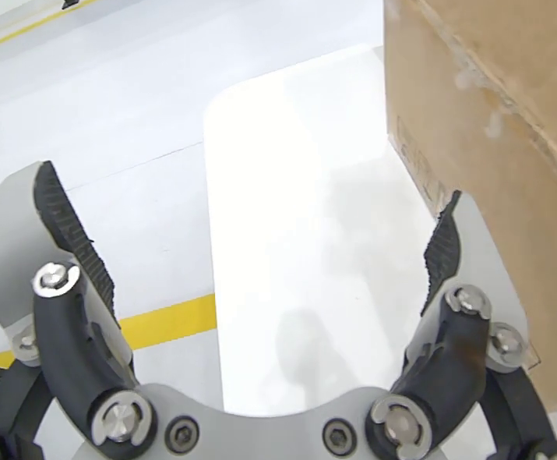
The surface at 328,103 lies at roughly 1.3 feet from the camera.
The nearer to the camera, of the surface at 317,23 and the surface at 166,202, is the surface at 166,202.
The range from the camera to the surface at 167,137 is 4.5 feet.
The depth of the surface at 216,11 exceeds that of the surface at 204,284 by 2.2 feet.
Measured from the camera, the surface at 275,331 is 1.0 feet away.
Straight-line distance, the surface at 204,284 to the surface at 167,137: 2.1 feet.
